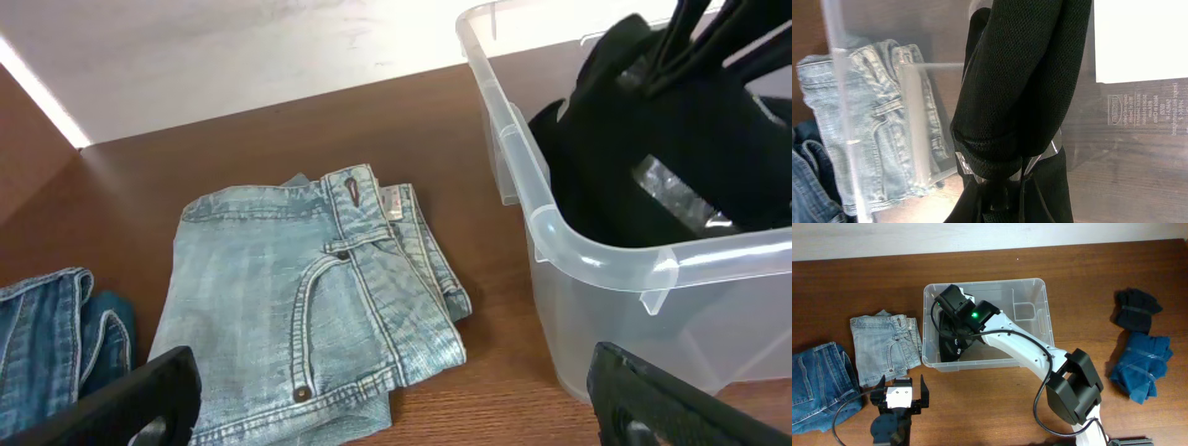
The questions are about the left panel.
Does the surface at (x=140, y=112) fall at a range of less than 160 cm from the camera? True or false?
True
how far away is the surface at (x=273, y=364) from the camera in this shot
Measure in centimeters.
Roughly 23.7 cm.
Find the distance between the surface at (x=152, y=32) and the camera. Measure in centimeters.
It's roughly 55.2 cm from the lens.
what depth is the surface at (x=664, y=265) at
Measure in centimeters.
Roughly 11.2 cm.
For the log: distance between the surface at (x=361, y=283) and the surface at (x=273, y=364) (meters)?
About 0.075 m, straight-line.
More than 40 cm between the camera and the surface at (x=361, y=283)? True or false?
False
